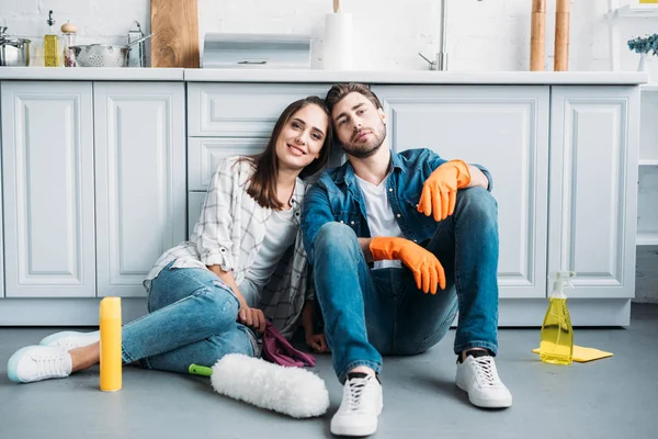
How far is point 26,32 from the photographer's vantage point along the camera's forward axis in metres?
3.15

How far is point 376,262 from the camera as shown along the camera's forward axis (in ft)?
7.34

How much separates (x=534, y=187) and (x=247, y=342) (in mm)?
1193

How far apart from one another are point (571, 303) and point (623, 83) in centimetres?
81

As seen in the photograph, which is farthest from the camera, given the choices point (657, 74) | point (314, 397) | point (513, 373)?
point (657, 74)

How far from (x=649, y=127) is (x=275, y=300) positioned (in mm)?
1863

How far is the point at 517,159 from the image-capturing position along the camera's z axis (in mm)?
2648

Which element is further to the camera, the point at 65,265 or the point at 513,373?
the point at 65,265

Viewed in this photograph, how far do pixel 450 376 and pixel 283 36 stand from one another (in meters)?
1.48

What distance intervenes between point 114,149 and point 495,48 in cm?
168

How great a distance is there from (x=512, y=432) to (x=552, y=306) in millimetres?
637

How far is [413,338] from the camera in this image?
7.30ft

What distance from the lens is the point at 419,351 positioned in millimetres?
2322

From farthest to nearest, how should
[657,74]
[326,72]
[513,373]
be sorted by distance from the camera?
[657,74], [326,72], [513,373]

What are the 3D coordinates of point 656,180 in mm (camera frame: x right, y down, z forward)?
(1451, -173, 3289)

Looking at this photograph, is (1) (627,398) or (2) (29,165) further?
(2) (29,165)

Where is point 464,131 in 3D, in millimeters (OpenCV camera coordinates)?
(481, -313, 2635)

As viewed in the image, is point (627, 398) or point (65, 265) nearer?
point (627, 398)

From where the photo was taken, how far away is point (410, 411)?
178 centimetres

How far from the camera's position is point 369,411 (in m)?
1.63

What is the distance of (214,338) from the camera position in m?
2.06

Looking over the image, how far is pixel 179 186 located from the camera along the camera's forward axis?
2621 millimetres

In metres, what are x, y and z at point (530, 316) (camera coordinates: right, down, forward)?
(0.74, 0.36, 2.73)
